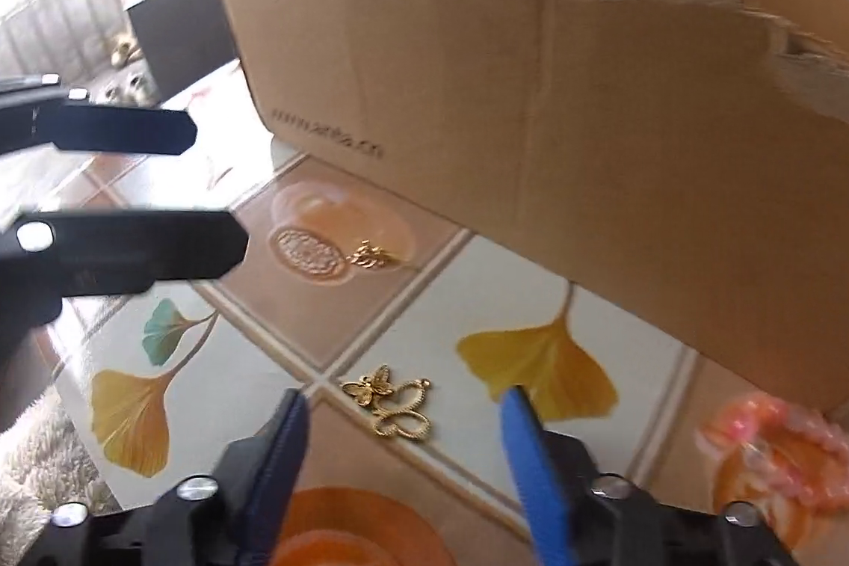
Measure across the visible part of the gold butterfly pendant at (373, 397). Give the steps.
Actual size ≈ 3.7 cm
Edge pixels: (340, 386), (426, 415)
Apparent size = √((426 - 340)² + (415 - 386)²) = 91 px
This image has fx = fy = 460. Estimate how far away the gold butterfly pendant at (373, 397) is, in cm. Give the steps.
Distance = focal length · actual size / apparent size = 460 · 3.7 / 91 = 18.7 cm
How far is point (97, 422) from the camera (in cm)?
17.5
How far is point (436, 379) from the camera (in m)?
0.18
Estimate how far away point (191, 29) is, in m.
1.12
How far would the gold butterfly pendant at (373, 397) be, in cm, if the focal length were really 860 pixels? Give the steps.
Distance = focal length · actual size / apparent size = 860 · 3.7 / 91 = 35.0 cm
